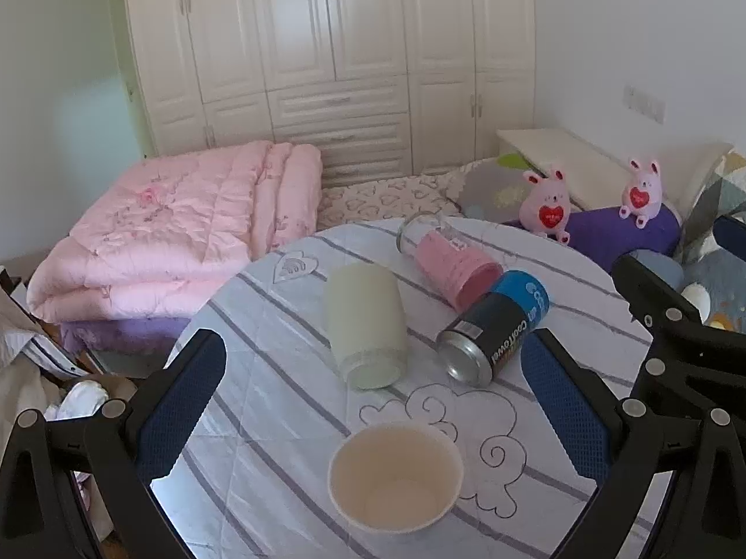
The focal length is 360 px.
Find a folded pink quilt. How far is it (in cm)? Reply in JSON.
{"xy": [176, 248], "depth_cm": 82.2}
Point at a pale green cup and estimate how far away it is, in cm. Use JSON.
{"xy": [365, 326], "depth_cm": 29.7}
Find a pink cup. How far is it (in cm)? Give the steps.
Position in the image: (452, 265)
Endpoints: (426, 275), (464, 239)
Span in the image = sqrt((464 - 426)**2 + (275 - 239)**2) = 52 px
Actual span ~ 5.7 cm
Distance from the camera = focal length * actual span / span in the image = 360 * 5.7 / 52 = 39.5 cm
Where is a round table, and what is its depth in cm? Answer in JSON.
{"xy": [275, 428], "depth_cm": 26.9}
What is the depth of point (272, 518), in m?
0.195
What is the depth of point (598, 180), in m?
1.129
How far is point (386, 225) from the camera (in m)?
0.538
